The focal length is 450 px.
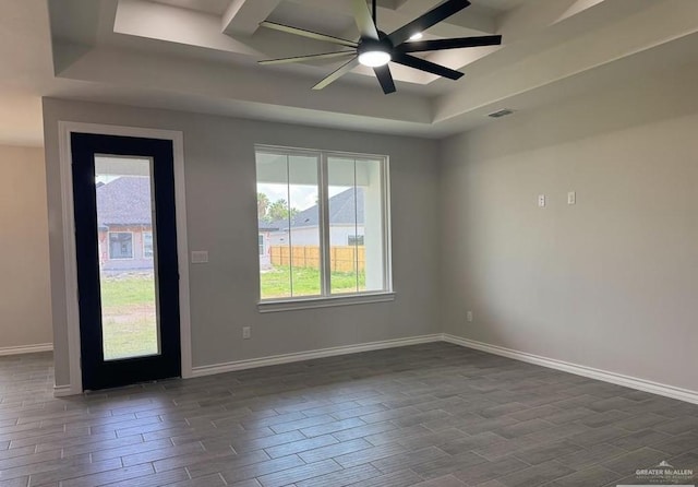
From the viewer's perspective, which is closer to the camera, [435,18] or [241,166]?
[435,18]

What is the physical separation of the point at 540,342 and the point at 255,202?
329 centimetres

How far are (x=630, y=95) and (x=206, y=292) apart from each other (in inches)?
167

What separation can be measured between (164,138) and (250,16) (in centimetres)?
163

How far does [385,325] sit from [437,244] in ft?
4.26

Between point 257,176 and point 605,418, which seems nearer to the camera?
point 605,418

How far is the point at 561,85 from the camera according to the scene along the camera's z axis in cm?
385

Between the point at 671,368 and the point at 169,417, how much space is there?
12.9ft

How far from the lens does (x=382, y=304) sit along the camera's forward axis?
18.2 feet

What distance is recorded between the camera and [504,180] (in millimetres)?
5023

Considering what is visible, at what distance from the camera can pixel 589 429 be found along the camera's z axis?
3.03 metres

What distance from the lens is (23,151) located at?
222 inches

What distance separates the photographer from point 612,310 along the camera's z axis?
13.1ft

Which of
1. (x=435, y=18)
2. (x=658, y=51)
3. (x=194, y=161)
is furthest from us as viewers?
(x=194, y=161)

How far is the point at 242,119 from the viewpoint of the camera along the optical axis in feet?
15.4

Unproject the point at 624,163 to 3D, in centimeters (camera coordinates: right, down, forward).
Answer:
(235, -68, 386)

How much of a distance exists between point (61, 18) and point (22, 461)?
9.44 feet

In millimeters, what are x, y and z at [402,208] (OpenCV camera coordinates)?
(676, -444, 5672)

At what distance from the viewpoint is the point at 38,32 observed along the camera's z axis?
8.96ft

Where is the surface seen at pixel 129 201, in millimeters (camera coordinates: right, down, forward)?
(-2054, -392, 4234)

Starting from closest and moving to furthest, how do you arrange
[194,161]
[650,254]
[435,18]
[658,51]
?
[435,18]
[658,51]
[650,254]
[194,161]

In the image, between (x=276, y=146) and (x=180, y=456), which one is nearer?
(x=180, y=456)

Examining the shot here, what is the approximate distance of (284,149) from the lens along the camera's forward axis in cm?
496
